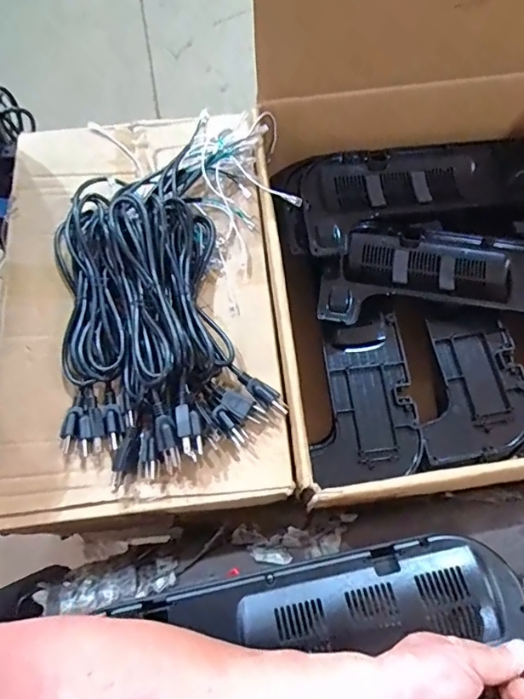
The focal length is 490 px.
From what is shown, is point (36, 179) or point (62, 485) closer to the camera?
point (62, 485)

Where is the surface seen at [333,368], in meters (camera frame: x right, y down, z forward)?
(0.104, 0.028, 0.700)

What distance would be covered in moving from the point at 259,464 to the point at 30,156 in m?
0.511

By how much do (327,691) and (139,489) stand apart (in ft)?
0.872

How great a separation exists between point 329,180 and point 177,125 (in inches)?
9.47

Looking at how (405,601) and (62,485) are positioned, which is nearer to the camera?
(405,601)

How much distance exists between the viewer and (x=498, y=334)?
0.722 meters

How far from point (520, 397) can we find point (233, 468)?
1.402 feet

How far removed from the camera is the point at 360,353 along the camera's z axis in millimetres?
713

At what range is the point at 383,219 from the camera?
27.61 inches

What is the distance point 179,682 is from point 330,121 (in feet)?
2.317

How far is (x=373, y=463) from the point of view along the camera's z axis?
0.656 meters

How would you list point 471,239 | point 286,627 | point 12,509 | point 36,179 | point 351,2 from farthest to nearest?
1. point 471,239
2. point 36,179
3. point 351,2
4. point 12,509
5. point 286,627

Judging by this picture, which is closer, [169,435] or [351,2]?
[169,435]

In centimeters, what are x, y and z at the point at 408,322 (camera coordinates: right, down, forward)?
(22.8, -4.2, 75.6)

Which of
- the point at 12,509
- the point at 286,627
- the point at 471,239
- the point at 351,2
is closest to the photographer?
the point at 286,627

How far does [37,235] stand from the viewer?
641mm

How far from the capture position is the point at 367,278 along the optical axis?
723mm

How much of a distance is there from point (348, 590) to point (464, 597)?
0.112 metres

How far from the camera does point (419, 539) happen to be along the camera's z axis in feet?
1.647

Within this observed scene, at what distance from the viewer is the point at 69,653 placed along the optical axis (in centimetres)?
31.9

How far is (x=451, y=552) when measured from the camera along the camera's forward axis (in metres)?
0.486

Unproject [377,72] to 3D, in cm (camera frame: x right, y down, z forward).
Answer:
(16.0, -38.3, 67.2)
